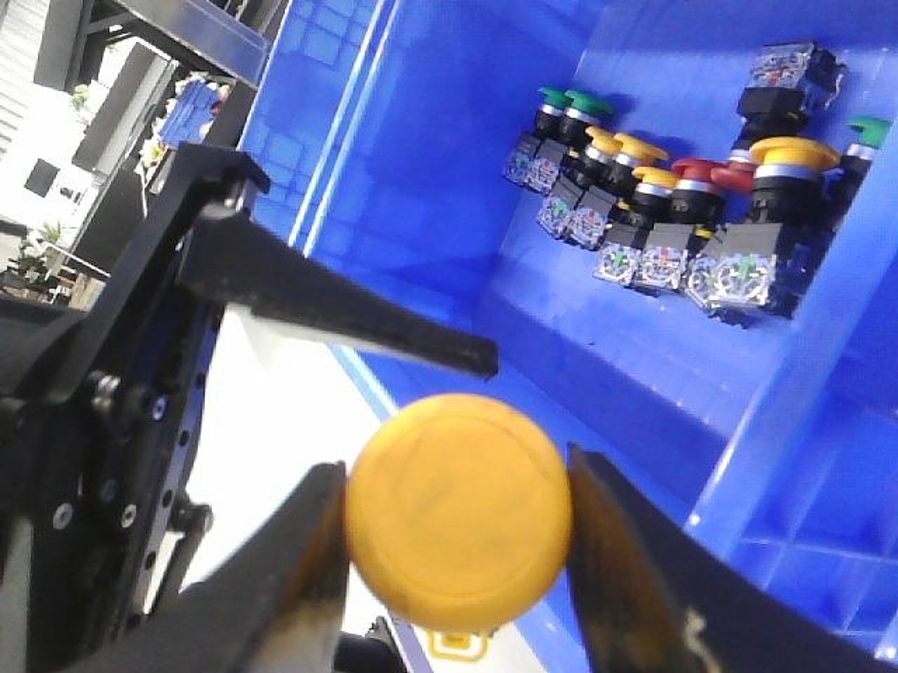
How many centimetres is the yellow button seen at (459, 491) from the camera along each axis? The axes are x right, y down, z forward; give signed x, y, z.
=> (0.2, 2.7, 10.9)
